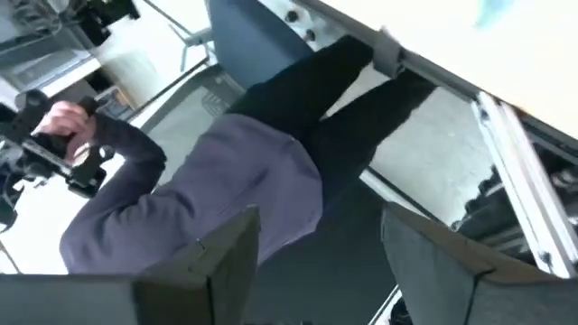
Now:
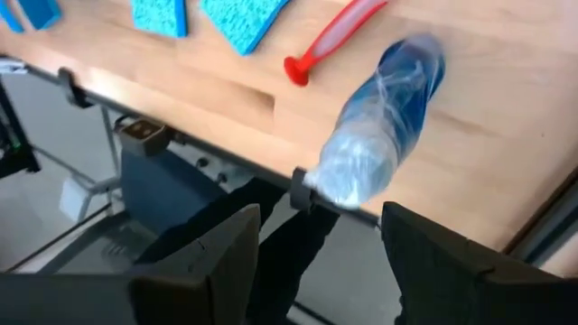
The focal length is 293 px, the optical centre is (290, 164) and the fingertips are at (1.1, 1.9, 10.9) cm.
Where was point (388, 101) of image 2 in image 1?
out of view
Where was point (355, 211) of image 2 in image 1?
[448, 80]
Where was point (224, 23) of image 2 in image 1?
out of view
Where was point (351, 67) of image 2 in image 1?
out of view
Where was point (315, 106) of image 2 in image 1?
out of view
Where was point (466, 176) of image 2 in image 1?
out of view
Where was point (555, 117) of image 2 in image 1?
out of view
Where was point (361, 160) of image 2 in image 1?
out of view
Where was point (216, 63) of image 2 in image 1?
out of view
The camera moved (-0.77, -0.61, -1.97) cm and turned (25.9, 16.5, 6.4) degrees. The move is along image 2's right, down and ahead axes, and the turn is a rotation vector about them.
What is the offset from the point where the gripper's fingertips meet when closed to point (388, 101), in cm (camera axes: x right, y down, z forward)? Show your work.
Same point in image 1: out of view, so can't triangulate
Depth: about 12.6 cm
Right of the camera = (x - centre x) * depth / focal length = (388 - 290) * 12.6 / 293 = 4.2 cm
Down from the camera = (y - centre y) * depth / focal length = (101 - 164) * 12.6 / 293 = -2.7 cm
Offset = (right, down, depth) - fingertips = (4.2, -2.7, 12.6) - (1.1, 1.9, 10.9) = (3.1, -4.6, 1.7) cm
Is that point where the fingertips would close? no
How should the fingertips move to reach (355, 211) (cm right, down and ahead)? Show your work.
Same point in image 1: (448, 80)
Lens distortion: small
Corrected for the turn = (448, 80) rotated by (-25.9, -16.5, -6.4) degrees = (346, 207)
Disparity in x = 346 - 355 = -9 px, too small to triangulate
Depth: about 32.7 cm
Right of the camera = (x - centre x) * depth / focal length = (355 - 290) * 32.7 / 293 = 7.3 cm
Down from the camera = (y - centre y) * depth / focal length = (211 - 164) * 32.7 / 293 = 5.2 cm
Offset = (right, down, depth) - fingertips = (7.3, 5.2, 32.7) - (1.1, 1.9, 10.9) = (6.2, 3.3, 21.8) cm
Is that point where the fingertips would close? no
